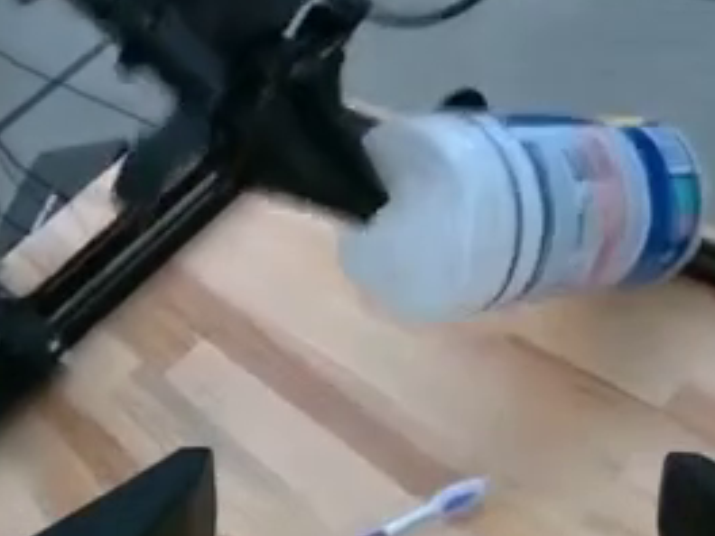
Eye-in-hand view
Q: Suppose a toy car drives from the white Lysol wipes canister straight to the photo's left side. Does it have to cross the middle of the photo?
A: yes
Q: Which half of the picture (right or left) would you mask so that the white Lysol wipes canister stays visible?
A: left
